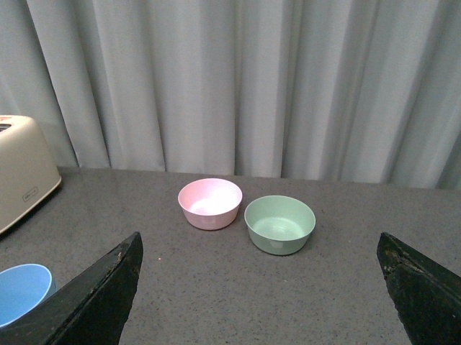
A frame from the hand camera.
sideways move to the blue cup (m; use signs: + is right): -0.25
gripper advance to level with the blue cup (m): 0.15
